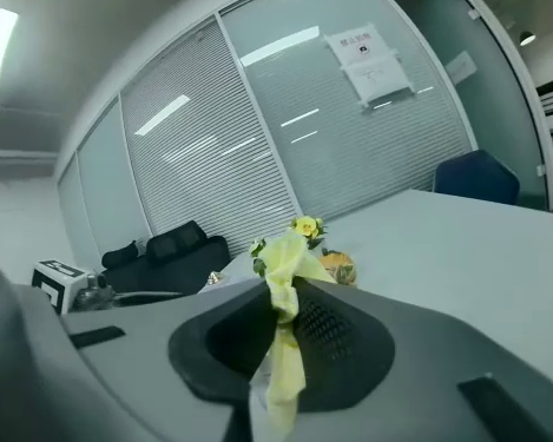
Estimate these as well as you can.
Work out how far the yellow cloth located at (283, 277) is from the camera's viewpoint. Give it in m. 0.110 metres
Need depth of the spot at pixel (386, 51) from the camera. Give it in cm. 60.9 centimetres
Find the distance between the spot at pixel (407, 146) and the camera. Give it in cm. 74.2 centimetres
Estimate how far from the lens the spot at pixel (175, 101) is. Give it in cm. 97.1 centimetres
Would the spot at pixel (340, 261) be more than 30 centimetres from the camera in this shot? yes
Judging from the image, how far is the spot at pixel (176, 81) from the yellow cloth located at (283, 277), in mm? 1495 millimetres
